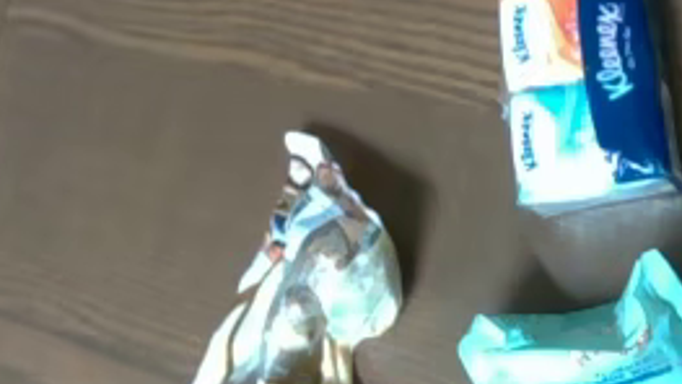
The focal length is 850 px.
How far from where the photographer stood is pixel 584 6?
377 millimetres

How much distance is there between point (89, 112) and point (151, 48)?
6.1 cm

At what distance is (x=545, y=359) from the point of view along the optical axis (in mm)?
369

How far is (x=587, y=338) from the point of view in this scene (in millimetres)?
369

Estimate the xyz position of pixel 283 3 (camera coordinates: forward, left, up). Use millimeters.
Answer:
(541, 32, 115)

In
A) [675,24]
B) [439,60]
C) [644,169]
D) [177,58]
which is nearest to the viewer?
[644,169]

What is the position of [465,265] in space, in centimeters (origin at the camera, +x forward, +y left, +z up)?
(45.0, -6.8, -4.0)

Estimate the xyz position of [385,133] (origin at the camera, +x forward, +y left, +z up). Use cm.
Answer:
(48.9, -2.7, 3.3)

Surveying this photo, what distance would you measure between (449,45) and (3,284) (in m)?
0.343

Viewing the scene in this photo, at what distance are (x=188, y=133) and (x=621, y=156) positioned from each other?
11.56 inches

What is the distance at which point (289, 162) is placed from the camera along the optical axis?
1.699ft

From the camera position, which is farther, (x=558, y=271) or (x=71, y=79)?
(x=71, y=79)

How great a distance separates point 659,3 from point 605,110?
0.095m

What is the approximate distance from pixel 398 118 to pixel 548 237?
0.114 meters

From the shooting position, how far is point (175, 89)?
570 millimetres

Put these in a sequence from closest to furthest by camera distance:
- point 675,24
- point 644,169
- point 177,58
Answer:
1. point 644,169
2. point 675,24
3. point 177,58

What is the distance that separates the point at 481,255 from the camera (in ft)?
1.466

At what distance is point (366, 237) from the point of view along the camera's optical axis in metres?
0.427

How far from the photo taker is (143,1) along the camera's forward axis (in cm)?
59.7

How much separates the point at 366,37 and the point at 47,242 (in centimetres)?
25.6

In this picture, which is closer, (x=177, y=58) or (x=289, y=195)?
(x=289, y=195)

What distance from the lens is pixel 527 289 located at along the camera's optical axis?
431 millimetres
